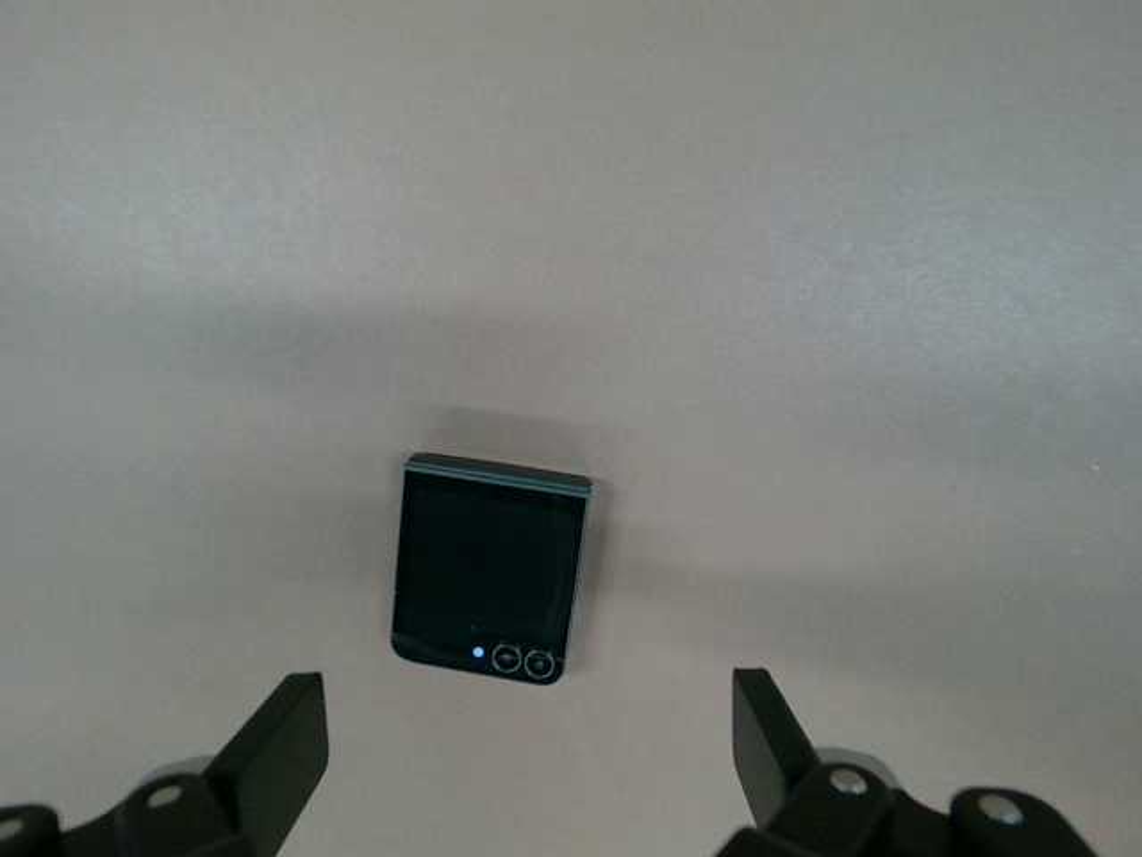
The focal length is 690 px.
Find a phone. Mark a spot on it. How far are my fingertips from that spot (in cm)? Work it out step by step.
Where the fingertips would meet: pixel (529, 682), depth ≈ 16.4 cm
Phone: pixel (493, 561), depth ≈ 26.2 cm
Ahead = object depth − fingertip depth = 26.2 − 16.4 = 9.8 cm
Right of the fingertips ≈ -2.0 cm
Down from the fingertips ≈ -1.1 cm
Distance = √(ahead² + right² + down²) = √(9.8² + (-2.0)² + (-1.1)²) = 10.1 cm
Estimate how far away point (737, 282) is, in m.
0.25
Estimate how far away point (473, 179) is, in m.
0.25
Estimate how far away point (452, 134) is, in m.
0.25
